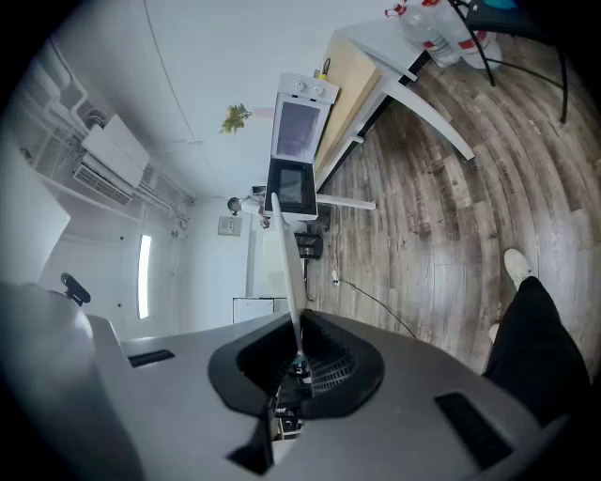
range to the point at (368, 164) (feet): 4.5
the point at (197, 270) range from camera (feet): 9.5
the point at (282, 159) depth estimate (feet): 2.3
depth of the point at (350, 214) (feet): 5.5
